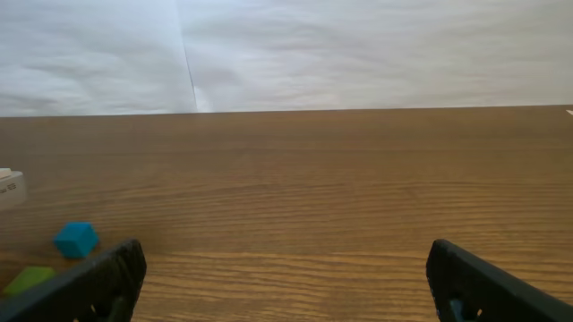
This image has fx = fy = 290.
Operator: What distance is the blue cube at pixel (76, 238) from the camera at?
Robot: Approximately 309mm.
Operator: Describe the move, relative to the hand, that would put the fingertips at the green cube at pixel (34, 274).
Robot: Left by 231mm; down by 140mm; forward by 108mm.
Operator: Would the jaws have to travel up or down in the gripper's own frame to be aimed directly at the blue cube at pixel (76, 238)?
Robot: Down.
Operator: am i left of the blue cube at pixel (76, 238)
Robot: No.
